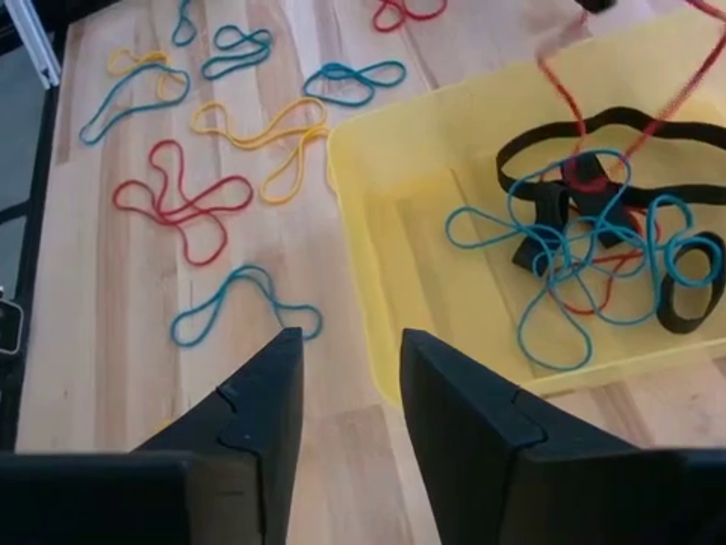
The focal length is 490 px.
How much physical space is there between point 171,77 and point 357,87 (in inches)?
7.98

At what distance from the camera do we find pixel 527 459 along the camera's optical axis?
0.060 meters

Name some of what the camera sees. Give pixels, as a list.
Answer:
- red rubber band [558, 91]

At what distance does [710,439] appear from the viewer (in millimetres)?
258

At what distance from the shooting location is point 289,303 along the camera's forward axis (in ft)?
1.118

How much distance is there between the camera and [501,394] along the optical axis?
7.7 cm

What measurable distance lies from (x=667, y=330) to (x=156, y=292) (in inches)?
13.26

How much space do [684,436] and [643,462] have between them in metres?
0.265

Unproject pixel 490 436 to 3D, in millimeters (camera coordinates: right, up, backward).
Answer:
(17, -22, -67)

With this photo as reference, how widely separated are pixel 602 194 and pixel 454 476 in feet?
0.843

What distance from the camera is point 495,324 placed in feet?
0.998

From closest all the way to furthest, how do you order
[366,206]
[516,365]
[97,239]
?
[516,365]
[366,206]
[97,239]

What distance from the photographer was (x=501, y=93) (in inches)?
12.40

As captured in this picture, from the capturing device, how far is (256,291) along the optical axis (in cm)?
35.1

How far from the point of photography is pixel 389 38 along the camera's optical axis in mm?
430

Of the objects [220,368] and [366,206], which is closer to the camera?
[220,368]

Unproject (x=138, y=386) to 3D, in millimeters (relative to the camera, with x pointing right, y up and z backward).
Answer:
(-161, -82, -338)

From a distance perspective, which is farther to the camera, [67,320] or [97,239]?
[97,239]
